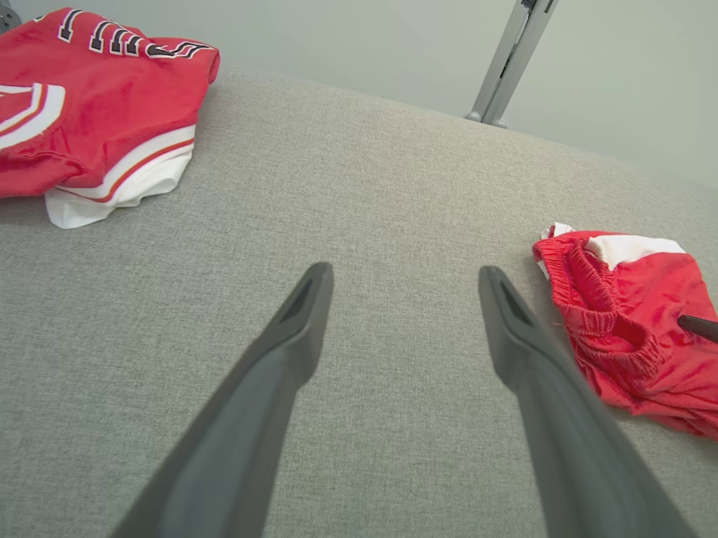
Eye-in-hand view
So how far away from us is the point at (225, 34) in this picture? Round it. Answer: In camera coordinates, the point at (225, 34) has a depth of 74 cm.
The point at (393, 506) and the point at (700, 488): distance? Round it. Answer: As the crow flies, the point at (393, 506) to the point at (700, 488) is 22 cm.
At what distance from the camera does the point at (288, 31) appear? Round it. Answer: The range from the camera to the point at (288, 31) is 72 cm.
From where this photo was taken, how far away is the point at (393, 506)? Round it. Answer: The picture puts the point at (393, 506) at a depth of 20 cm.
Camera-wise, the point at (176, 385) or the point at (337, 196), which is closer? Answer: In the depth comparison of the point at (176, 385) and the point at (337, 196), the closer one is the point at (176, 385).
Can you tell if the point at (700, 488) is more than 9 cm away from the camera? Write 1 for yes and 0 for no. Answer: 1
Tell me the distance from the viewpoint to the point at (186, 137). Round it. Answer: Along the camera's viewing axis, the point at (186, 137) is 29 cm out.
